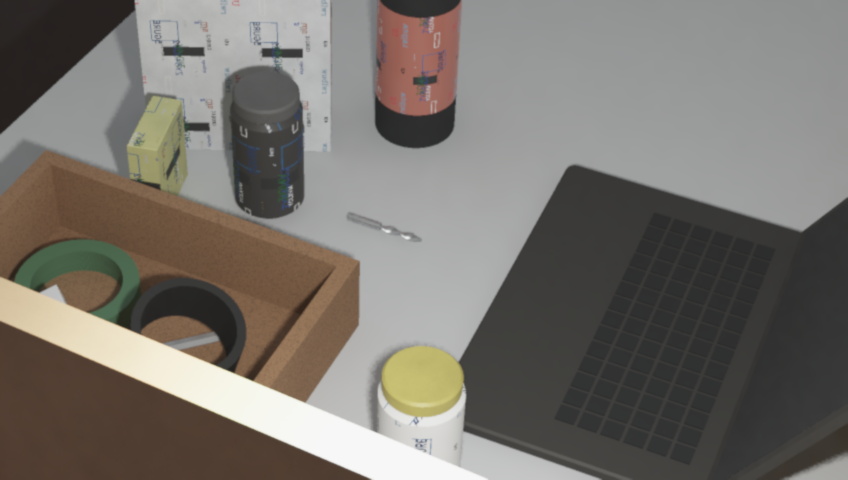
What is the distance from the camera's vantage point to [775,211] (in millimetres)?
1541

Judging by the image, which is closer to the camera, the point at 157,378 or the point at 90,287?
the point at 157,378

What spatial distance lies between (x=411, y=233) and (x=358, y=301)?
11.8cm

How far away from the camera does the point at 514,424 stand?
1.33 m

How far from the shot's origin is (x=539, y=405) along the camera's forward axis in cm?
134.8

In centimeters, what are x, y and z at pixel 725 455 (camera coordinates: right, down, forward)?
(23.1, 16.5, 129.9)

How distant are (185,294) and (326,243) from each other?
175 millimetres

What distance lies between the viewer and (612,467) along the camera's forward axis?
4.283ft

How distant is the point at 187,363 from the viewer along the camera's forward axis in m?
0.67

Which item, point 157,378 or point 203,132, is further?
point 203,132

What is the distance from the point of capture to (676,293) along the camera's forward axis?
1443 mm

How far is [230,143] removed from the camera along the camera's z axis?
5.150 feet

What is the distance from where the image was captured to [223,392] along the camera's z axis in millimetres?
661

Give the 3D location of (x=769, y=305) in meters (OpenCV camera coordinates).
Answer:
(0.292, 0.055, 1.437)

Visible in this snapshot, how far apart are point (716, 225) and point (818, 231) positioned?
9.1 cm

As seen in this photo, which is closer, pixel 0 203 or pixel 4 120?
pixel 0 203

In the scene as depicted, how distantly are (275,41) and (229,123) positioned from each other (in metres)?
0.10
